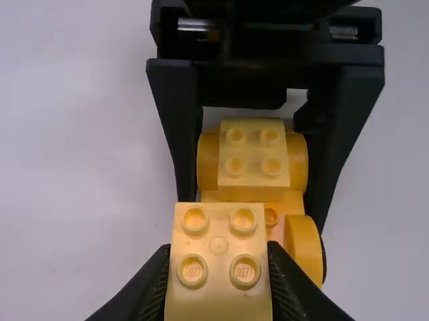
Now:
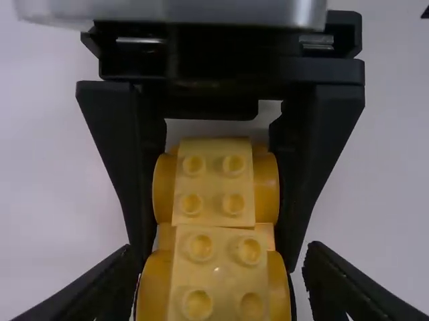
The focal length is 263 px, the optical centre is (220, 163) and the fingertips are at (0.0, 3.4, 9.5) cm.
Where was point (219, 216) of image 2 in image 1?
[259, 177]
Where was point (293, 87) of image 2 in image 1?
[323, 69]
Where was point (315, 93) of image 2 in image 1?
[342, 73]
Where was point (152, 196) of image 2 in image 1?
[196, 167]
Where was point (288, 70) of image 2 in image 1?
[320, 53]
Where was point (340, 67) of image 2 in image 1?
[364, 51]
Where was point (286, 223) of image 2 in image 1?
[315, 188]
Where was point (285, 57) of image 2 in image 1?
[318, 42]
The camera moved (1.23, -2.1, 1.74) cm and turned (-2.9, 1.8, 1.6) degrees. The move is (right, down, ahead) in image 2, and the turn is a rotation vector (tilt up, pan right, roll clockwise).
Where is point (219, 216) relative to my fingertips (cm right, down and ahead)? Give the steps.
Match in image 1: (259, 177)
Lens distortion: small
With the camera's turn undone = (259, 177) rotated by (2.9, -1.8, -1.6) degrees = (251, 163)
Parallax in y = 163 - 216 = -53 px
Pixels from centre = 163 - 163 = 0 px
Depth = (focal length * move down - pixels from centre * move ahead) / parallax = (263 * (-2.1) - 0 * 1.74) / (-53) = (-552.3 - 0) / (-53) = -552.3 / (-53) = 10.4 cm
Right of the camera = (x - centre x) * depth / focal length = (219 - 220) * 10.4 / 263 = 0.0 cm
Down from the camera = (y - centre y) * depth / focal length = (216 - 163) * 10.4 / 263 = 2.1 cm
Offset = (right, down, depth) - fingertips = (0.0, 2.1, 10.4) - (0.0, 3.4, 9.5) = (0.0, -1.3, 0.9) cm
Between the fingers? maybe
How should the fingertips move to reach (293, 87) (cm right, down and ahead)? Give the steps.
Match in image 1: (323, 69)
Lens distortion: small
With the camera's turn undone = (323, 69) rotated by (2.9, -1.8, -1.6) degrees = (313, 52)
Parallax in y = 52 - 87 = -35 px
Pixels from centre = 52 - 163 = -111 px
Depth = (focal length * move down - pixels from centre * move ahead) / parallax = (263 * (-2.1) - (-111) * 1.74) / (-35) = (-552.3 - (-193.14)) / (-35) = -359.16 / (-35) = 10.3 cm
Right of the camera = (x - centre x) * depth / focal length = (293 - 220) * 10.3 / 263 = 2.9 cm
Down from the camera = (y - centre y) * depth / focal length = (87 - 163) * 10.3 / 263 = -3.0 cm
Offset = (right, down, depth) - fingertips = (2.9, -3.0, 10.3) - (0.0, 3.4, 9.5) = (2.9, -6.4, 0.8) cm
Between the fingers? no
